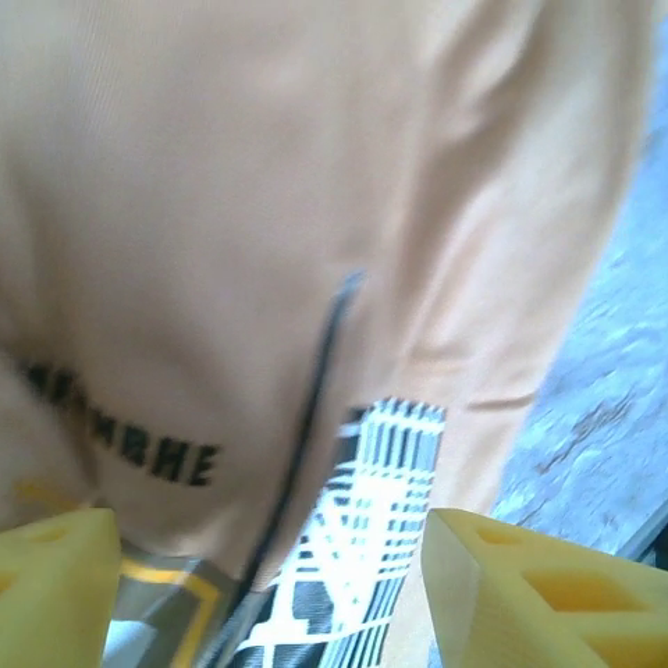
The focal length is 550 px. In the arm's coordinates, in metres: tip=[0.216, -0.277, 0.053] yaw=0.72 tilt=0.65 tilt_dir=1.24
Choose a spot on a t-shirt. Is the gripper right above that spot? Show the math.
T-shirt: pixel (228, 209)
Going straight down, the gripper lands at: (209, 492)
Offset right in the image ≈ 0.010 m
Offset up in the image ≈ 0.057 m
Image right, in the arm's axes = (cos(yaw), sin(yaw)) = (cos(0.72), sin(0.72)) = (0.752, 0.659)
Image up, in the arm's axes = (-sin(yaw), cos(yaw)) = (-0.659, 0.752)
Move = offset right × image right + offset up × image up = 0.010 × (0.752, 0.659) + 0.057 × (-0.659, 0.752) = (-0.030, 0.049) m
New position = tip + move = (0.216, -0.277) + (-0.030, 0.049) = (0.186, -0.228) m
Distance to move = √((-0.030)² + 0.049²) = 0.057 m
Lined up (within 0.02 m)? 0.057 ≥ 0.02, so no
